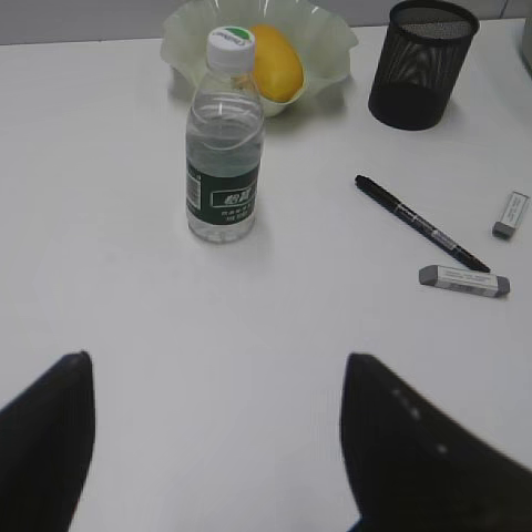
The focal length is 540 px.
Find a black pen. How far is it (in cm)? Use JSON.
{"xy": [385, 198], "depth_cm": 49.2}
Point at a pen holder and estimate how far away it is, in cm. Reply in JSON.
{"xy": [427, 52], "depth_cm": 50.4}
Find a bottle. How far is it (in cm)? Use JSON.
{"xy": [224, 124], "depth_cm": 37.8}
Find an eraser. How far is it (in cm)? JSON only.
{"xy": [468, 282], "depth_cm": 42.9}
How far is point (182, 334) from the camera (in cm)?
40.5
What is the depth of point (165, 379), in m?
0.38
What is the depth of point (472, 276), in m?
0.43
